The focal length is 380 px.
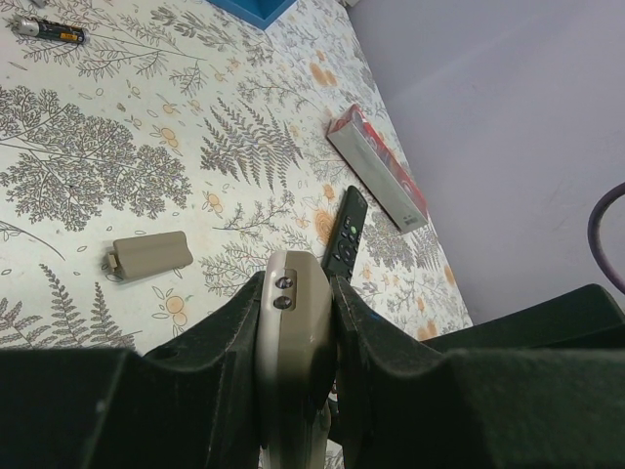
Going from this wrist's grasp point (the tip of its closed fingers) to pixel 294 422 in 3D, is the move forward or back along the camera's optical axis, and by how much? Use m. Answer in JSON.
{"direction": "back", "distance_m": 0.051}

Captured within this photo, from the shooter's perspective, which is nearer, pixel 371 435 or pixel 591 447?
pixel 591 447

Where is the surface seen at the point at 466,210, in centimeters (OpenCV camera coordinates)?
(30.9, -5.3, 73.0)

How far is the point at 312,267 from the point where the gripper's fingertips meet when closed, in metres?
0.034

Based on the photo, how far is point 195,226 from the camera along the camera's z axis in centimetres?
27.9

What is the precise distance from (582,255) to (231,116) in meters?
0.617

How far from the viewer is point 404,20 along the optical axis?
30.32 inches

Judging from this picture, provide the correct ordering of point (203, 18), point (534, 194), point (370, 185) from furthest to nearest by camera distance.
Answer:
point (534, 194)
point (370, 185)
point (203, 18)

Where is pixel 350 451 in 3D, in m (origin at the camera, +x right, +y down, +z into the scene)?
(0.010, 0.048, 0.085)

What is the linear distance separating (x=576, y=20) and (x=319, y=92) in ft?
1.482

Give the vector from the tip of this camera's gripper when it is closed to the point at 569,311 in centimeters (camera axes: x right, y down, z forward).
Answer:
(11.3, 1.3, 1.0)

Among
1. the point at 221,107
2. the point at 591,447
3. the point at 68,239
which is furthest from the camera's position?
the point at 221,107

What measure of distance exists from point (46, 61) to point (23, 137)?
0.060 meters

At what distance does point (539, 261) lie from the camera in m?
0.670

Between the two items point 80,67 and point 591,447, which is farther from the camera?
point 80,67

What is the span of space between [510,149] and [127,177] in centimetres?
65.9

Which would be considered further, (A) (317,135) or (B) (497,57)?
(B) (497,57)

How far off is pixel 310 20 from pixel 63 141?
505mm

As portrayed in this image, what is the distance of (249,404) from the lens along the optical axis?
92 mm

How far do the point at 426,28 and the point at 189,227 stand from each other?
2.300 ft

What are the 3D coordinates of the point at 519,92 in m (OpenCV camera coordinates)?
(0.376, -0.256, 0.665)

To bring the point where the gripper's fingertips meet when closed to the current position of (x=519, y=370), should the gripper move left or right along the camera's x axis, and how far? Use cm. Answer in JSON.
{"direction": "right", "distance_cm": 2.0}

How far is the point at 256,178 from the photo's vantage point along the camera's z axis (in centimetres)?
35.5

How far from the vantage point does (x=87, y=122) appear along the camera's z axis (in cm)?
24.1

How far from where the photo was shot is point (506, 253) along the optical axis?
698 millimetres

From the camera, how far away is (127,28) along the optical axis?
0.296 meters

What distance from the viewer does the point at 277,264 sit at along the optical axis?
11.7cm
